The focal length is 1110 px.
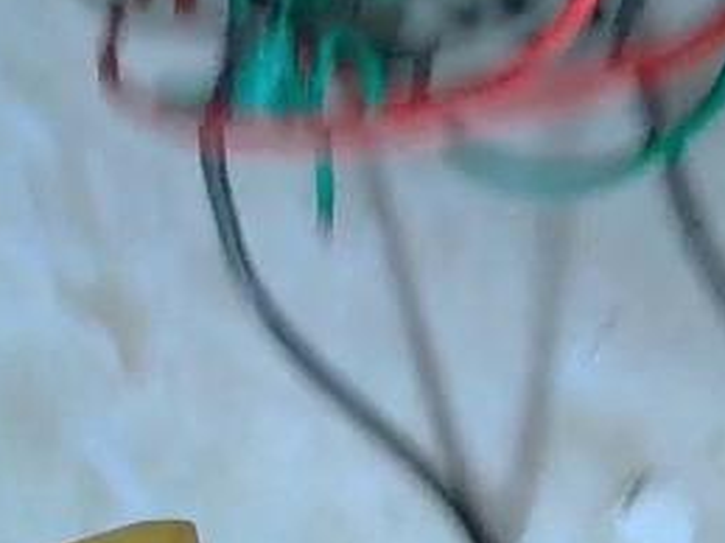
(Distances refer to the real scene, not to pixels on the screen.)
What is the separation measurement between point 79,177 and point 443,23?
8.4 centimetres

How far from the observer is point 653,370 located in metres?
0.161

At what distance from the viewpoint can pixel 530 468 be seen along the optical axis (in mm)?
172

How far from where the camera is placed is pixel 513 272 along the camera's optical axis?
0.172 m

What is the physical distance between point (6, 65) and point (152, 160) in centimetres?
4.3

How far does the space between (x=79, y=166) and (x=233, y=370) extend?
0.052m

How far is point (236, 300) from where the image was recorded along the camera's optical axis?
200mm

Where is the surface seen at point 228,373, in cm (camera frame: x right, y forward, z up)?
(-2.3, 20.2, -1.8)

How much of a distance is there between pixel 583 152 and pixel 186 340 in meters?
0.083

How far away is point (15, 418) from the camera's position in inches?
9.08

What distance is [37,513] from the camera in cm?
22.9

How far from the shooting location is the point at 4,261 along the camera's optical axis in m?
0.230

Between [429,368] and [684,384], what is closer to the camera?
[684,384]

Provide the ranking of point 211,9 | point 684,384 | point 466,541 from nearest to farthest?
1. point 684,384
2. point 466,541
3. point 211,9

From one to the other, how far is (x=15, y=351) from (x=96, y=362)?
22mm

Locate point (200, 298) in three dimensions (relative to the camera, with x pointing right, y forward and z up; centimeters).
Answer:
(-2.9, 20.4, -0.4)

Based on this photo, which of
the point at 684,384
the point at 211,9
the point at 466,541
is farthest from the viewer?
the point at 211,9

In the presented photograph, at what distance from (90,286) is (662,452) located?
114 mm

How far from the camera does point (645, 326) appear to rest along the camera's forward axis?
16.1 centimetres

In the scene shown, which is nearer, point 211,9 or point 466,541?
point 466,541

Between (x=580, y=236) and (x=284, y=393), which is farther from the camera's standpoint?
(x=284, y=393)

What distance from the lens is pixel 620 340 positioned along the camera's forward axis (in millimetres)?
163

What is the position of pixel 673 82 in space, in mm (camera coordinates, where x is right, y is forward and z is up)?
(45, 156, 27)
